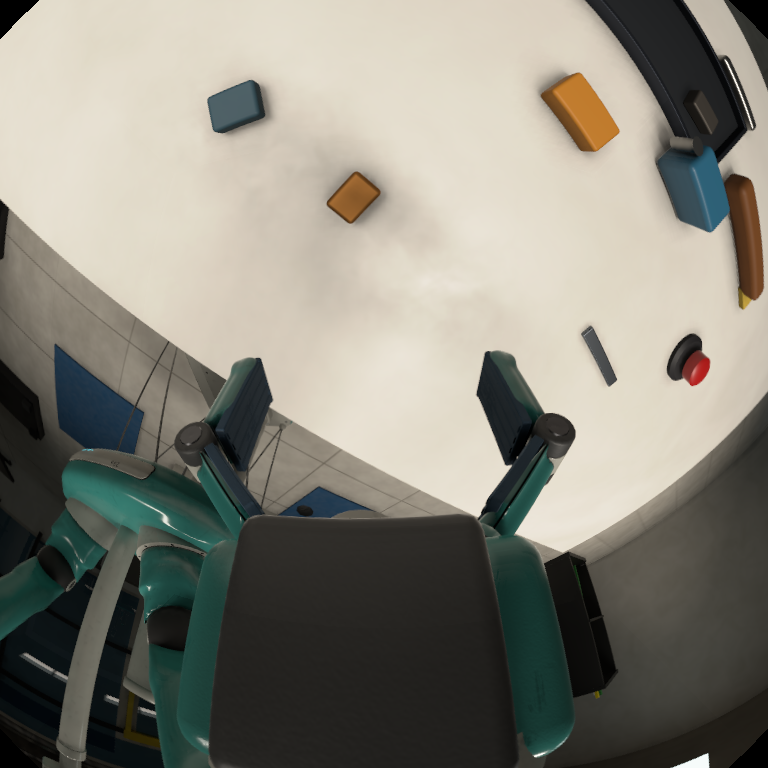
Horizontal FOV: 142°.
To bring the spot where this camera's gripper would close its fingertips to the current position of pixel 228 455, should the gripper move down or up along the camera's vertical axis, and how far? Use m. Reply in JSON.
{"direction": "down", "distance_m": 0.032}

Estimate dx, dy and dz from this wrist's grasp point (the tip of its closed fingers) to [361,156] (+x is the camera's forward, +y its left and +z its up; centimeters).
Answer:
(7.8, 1.4, 18.9)

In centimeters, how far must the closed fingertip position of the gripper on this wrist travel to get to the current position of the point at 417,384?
23.2

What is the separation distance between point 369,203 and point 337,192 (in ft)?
0.092

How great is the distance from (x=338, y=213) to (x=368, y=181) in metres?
0.037

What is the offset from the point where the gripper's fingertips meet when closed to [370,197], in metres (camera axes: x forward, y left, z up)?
(0.086, 0.006, 0.148)

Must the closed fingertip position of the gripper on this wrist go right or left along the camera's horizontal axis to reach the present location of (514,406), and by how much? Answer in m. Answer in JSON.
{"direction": "right", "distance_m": 0.050}

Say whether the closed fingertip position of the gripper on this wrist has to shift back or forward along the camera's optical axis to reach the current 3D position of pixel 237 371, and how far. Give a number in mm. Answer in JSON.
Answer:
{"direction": "back", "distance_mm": 18}

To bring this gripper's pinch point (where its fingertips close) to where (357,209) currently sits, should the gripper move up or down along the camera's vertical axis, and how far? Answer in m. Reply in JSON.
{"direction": "up", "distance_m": 0.140}

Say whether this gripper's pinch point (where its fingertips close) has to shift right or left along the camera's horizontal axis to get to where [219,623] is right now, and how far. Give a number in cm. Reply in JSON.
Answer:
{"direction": "left", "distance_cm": 2.4}

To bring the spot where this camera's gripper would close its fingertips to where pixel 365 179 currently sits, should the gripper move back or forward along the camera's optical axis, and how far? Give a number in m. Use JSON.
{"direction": "forward", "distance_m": 0.078}

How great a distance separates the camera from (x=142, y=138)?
169 mm

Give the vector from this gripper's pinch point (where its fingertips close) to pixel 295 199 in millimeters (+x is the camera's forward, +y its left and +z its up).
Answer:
(98, 74, 159)

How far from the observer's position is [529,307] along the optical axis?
30.5 cm

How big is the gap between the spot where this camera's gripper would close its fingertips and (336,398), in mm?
244

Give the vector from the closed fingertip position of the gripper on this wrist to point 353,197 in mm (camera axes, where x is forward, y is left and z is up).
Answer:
(86, 20, 148)

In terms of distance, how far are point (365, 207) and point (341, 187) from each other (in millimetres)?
27

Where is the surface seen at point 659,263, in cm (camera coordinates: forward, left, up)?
(26.0, -34.5, 15.1)

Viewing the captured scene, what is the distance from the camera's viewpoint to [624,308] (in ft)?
0.988

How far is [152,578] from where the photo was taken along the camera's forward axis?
0.320 m
